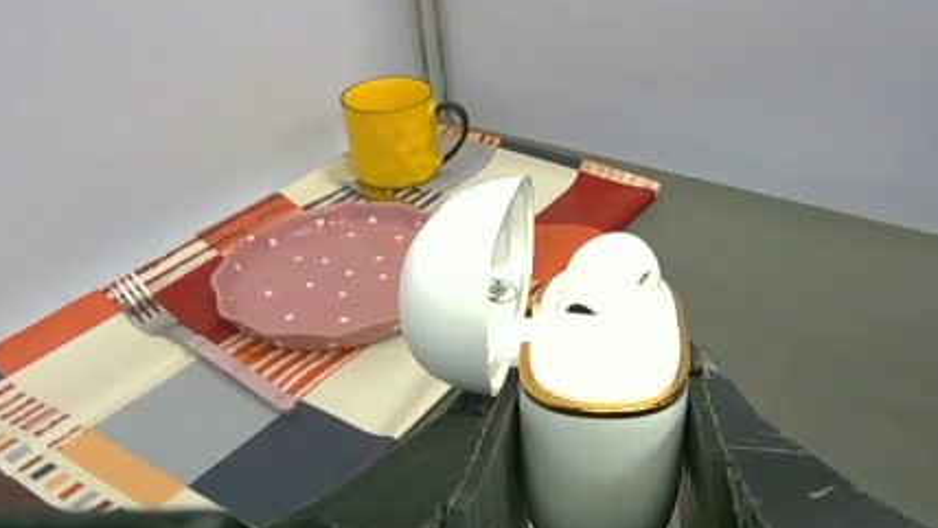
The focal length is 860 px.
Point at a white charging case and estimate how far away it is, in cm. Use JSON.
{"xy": [603, 377], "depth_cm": 10.6}
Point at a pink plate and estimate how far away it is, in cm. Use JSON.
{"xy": [307, 283], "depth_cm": 68.8}
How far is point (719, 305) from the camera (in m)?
0.68
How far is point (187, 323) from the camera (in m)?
0.65
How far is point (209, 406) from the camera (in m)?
0.58
